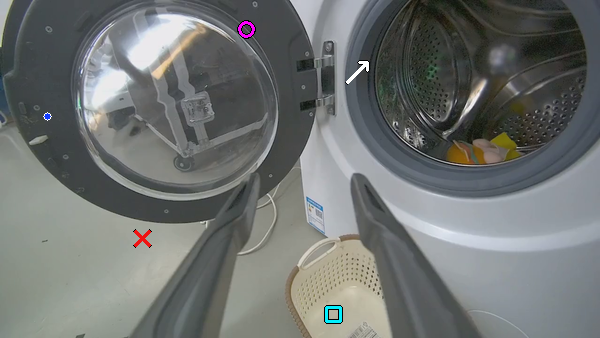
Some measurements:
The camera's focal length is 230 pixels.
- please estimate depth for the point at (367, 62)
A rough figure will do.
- roughly 409 millimeters
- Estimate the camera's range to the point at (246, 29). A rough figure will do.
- roughly 345 millimeters
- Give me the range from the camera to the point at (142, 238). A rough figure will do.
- roughly 806 millimeters
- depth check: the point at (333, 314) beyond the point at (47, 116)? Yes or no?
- yes
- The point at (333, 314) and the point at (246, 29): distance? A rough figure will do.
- roughly 601 millimeters
